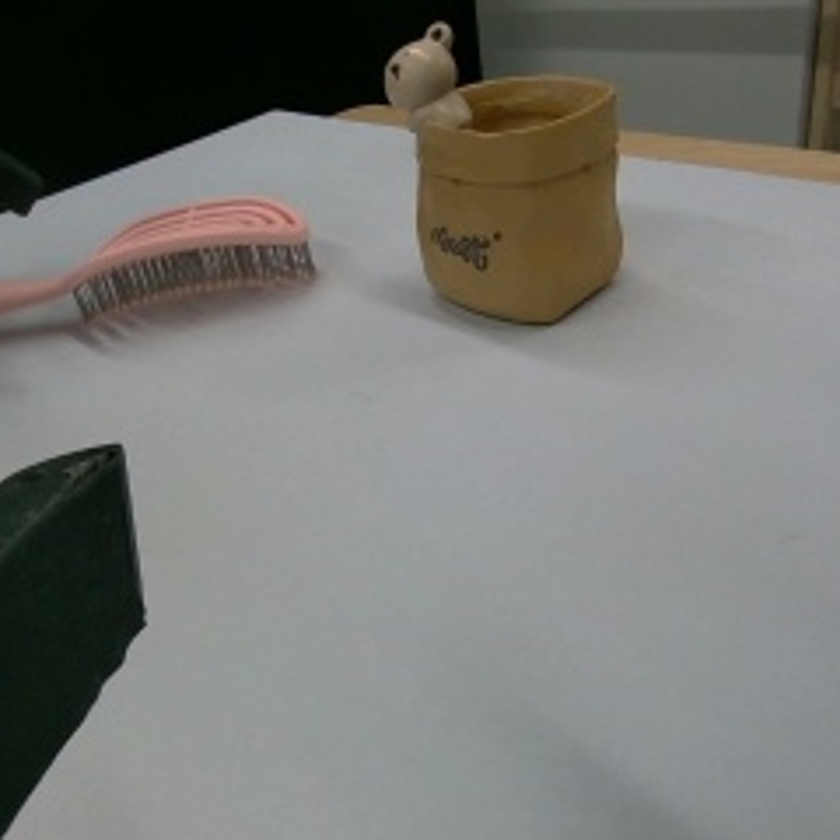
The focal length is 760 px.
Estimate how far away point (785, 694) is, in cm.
15.9
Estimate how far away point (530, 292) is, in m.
0.29
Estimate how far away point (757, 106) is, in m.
1.35
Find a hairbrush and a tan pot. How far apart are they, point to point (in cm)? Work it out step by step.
Hairbrush: at (225, 243), depth ≈ 35.8 cm
Tan pot: at (516, 208), depth ≈ 27.3 cm
Offset across the image ≈ 12.8 cm
Depth offset = 35.8 - 27.3 = 8.5 cm
Distance = sqrt(offset across the image^2 + depth offset^2) = sqrt(12.8^2 + 8.5^2) = 15.4 cm
